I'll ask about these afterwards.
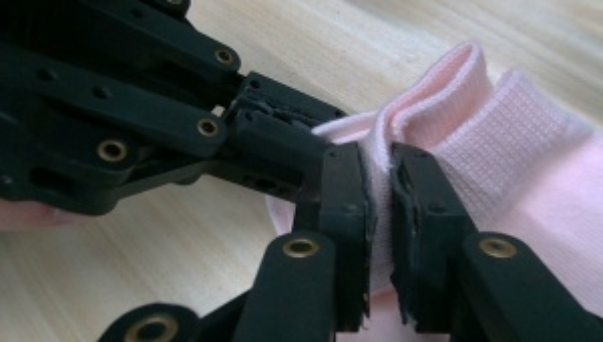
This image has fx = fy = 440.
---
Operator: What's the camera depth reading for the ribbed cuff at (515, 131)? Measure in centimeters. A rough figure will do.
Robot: Approximately 9 cm
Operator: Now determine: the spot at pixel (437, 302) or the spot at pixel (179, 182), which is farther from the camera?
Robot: The spot at pixel (179, 182)
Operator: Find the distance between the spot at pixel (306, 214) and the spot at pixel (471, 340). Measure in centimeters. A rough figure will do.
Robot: Approximately 4 cm
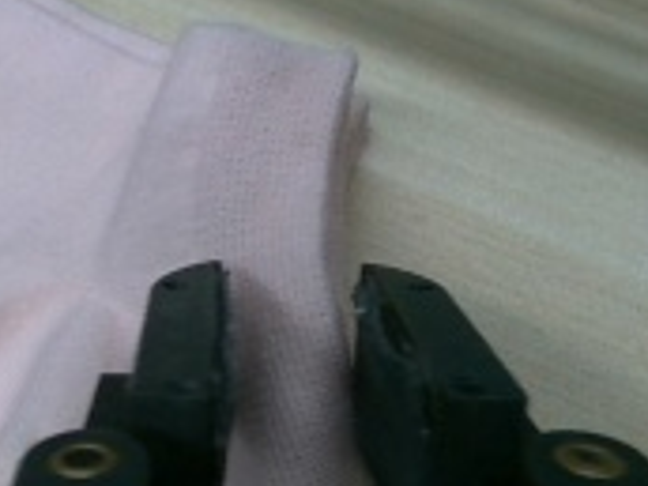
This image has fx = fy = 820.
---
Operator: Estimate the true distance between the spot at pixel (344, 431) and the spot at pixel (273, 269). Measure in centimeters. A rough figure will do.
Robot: Approximately 2 cm
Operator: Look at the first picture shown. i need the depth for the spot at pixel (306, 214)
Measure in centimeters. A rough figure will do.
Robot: Approximately 9 cm
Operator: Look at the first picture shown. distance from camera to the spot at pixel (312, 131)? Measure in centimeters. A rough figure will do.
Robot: Approximately 10 cm
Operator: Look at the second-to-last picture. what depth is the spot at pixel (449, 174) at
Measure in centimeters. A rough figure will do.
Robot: Approximately 9 cm
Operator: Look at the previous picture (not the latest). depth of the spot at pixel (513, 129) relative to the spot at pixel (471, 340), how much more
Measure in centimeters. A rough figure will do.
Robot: Approximately 2 cm
